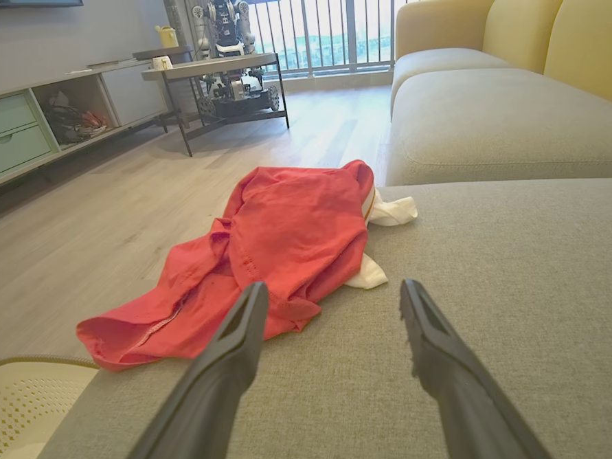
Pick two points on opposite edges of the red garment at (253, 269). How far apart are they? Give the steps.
Real size ≈ 25.5 cm
Endpoints: (151, 361), (369, 168)
Size in the image = sqrt((369 - 151)^2 + (361 - 168)^2) = 291 px
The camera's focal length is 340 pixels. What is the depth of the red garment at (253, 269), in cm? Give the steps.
Depth = focal length * real size / size in the image = 340 * 25.5 / 291 = 29.8 cm
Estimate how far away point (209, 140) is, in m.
2.120
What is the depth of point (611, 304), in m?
0.228
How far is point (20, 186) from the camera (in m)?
1.803
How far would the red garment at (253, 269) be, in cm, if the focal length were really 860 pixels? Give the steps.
Depth = focal length * real size / size in the image = 860 * 25.5 / 291 = 75.4 cm
